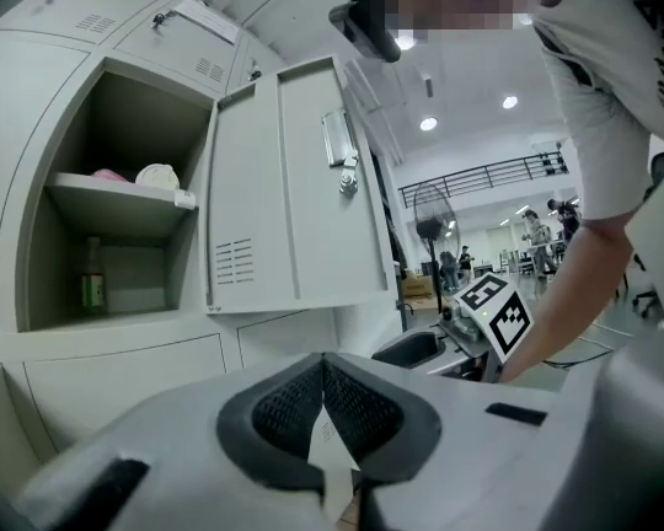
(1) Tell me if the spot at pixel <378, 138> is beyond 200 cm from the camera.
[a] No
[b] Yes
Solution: [b]
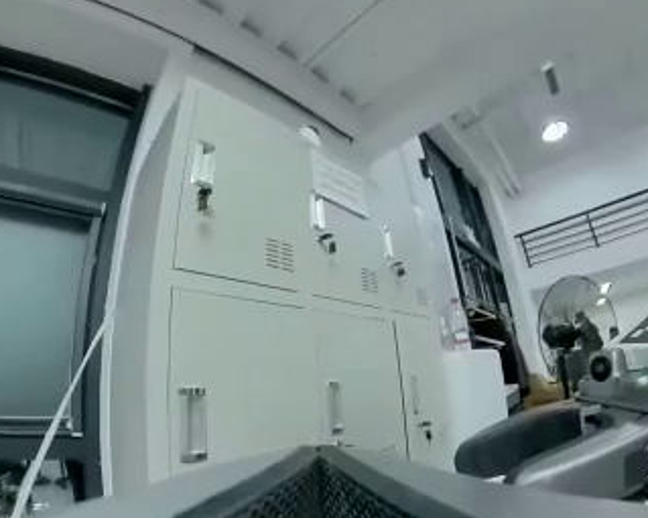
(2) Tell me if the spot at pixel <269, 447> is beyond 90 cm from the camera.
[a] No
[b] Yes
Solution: [a]
